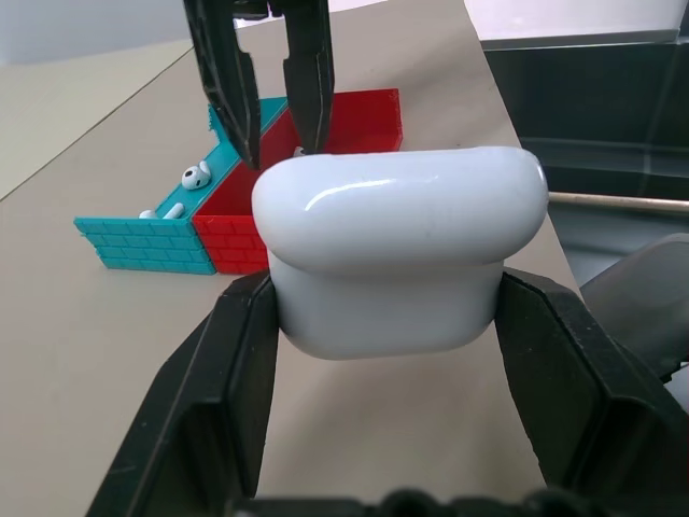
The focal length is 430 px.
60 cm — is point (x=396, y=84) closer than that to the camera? yes
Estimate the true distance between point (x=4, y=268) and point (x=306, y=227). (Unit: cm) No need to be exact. about 26 cm
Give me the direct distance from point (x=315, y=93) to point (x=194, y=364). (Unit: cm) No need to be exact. about 16 cm
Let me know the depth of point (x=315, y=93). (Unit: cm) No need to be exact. about 19 cm
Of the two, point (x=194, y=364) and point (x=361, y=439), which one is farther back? point (x=361, y=439)
